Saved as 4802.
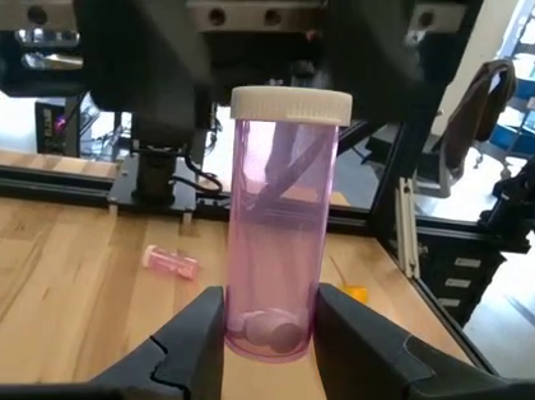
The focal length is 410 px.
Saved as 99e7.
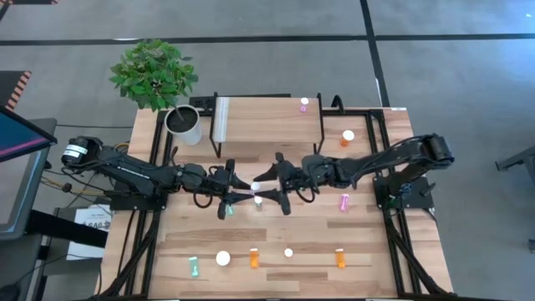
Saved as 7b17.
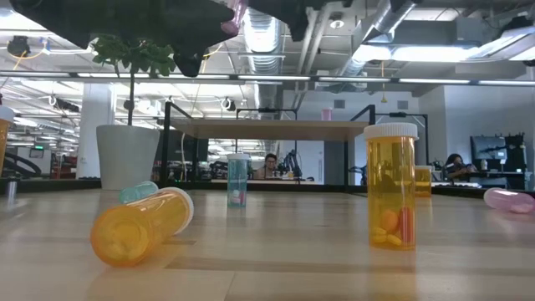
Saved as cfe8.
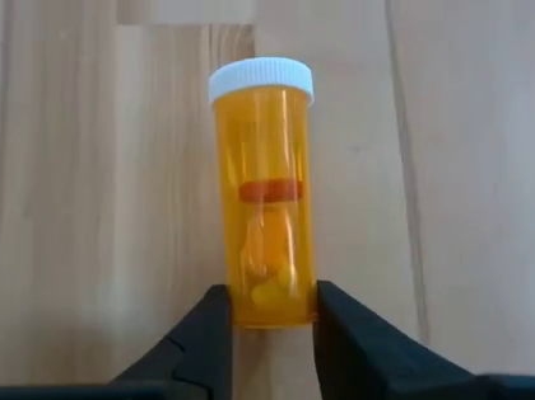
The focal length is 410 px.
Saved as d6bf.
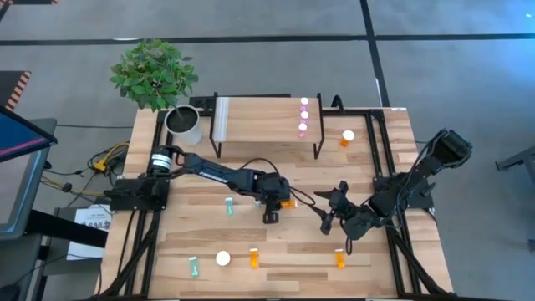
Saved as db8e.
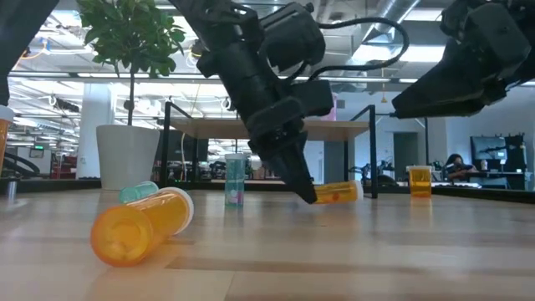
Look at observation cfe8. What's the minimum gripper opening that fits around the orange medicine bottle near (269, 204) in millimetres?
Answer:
21
